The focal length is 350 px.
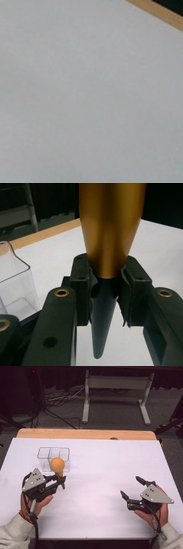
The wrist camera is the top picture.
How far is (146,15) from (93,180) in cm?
27.7

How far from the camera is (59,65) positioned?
0.306 m

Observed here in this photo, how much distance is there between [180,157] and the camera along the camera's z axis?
0.878 feet

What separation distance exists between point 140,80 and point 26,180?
157mm

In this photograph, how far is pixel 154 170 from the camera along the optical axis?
24.9 cm

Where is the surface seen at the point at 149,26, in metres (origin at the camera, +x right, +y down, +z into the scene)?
(0.069, -0.078, 0.425)

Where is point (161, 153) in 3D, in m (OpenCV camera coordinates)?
(0.049, 0.043, 0.265)

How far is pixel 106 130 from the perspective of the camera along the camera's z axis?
263 mm

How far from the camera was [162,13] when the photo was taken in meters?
0.517

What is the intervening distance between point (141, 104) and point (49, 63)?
85 mm

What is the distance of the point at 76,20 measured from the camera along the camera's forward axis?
38.0cm

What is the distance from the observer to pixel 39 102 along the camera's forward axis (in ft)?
0.861

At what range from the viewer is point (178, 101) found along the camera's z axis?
12.68 inches

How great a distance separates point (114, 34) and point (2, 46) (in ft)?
0.431

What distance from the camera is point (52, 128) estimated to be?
0.812 feet

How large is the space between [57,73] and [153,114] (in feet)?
0.279

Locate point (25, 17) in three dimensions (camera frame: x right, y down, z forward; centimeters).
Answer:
(-6.8, -7.6, 35.0)

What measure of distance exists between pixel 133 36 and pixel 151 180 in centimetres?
19.2
